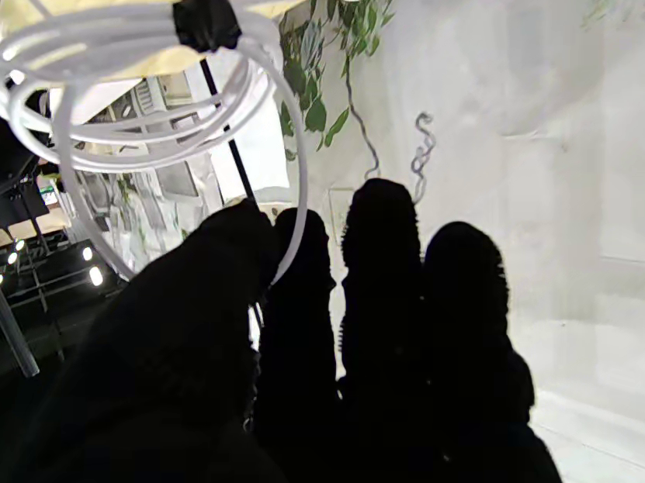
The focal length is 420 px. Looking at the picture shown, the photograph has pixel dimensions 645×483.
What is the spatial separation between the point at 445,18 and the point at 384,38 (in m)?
0.116

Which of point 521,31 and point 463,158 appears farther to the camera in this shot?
point 463,158

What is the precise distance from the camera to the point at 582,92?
1.602ft

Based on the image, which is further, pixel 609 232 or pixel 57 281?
pixel 57 281

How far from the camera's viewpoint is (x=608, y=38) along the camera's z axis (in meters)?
0.459

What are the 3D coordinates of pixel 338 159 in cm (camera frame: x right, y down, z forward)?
(2.9, -16.4, 85.4)

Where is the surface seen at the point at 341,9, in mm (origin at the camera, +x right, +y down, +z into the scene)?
(32, -402, 742)

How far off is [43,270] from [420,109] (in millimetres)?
6473

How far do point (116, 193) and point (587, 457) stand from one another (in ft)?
8.897

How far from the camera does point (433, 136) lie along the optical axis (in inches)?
25.91

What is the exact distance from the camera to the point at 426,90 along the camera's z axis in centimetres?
64.7

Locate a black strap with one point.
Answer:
(207, 17)

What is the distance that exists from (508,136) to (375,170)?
255mm

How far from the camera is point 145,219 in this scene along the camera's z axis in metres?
2.290

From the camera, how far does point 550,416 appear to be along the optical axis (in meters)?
0.610

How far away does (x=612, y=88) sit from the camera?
0.468m

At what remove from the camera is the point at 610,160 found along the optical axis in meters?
0.483

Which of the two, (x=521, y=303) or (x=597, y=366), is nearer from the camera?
(x=597, y=366)

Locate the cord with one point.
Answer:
(150, 138)
